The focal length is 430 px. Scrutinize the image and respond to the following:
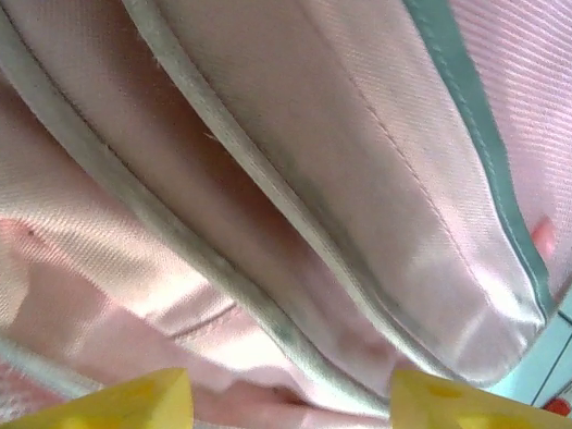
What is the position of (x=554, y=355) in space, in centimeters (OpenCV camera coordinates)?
(24.2, 12.7, 38.2)

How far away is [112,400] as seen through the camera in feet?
0.241

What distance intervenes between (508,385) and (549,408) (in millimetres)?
79

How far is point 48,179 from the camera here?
98 mm

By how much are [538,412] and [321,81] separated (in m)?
0.077

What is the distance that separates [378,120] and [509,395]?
35.7 centimetres

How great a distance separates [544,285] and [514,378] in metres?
0.248

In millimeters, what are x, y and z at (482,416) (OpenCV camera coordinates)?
(33, 34, 70)

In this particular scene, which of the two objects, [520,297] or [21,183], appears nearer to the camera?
[21,183]

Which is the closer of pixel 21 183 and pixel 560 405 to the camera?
pixel 21 183

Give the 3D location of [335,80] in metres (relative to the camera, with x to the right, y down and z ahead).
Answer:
(0.011, -0.030, 0.099)

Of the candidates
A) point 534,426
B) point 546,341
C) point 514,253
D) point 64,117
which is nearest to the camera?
point 534,426

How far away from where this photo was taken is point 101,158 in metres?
0.097

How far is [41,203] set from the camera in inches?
3.87

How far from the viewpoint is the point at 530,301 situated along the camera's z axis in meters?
0.158

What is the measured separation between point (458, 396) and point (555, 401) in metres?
0.421

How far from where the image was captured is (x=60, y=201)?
0.099 meters

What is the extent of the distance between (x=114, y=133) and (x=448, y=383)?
0.288 feet

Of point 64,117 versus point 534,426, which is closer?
point 534,426

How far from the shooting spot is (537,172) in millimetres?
154

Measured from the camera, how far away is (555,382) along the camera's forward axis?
0.397 meters

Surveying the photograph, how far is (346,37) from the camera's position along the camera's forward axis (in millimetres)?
96

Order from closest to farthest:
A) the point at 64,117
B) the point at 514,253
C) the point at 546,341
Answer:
1. the point at 64,117
2. the point at 514,253
3. the point at 546,341
